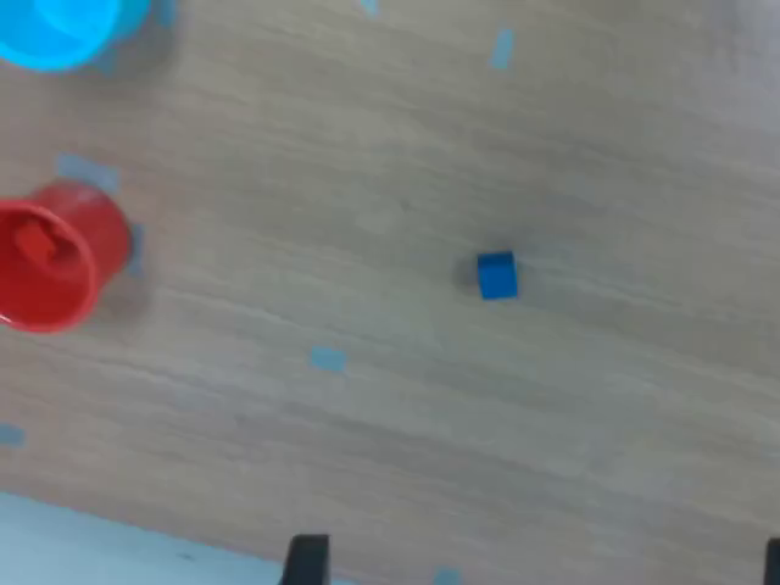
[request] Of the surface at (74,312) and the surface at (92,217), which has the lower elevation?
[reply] surface at (92,217)
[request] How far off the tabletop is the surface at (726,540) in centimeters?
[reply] 0.0
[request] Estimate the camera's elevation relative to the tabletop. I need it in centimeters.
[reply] 49.8
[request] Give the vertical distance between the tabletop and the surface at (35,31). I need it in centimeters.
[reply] 2.9
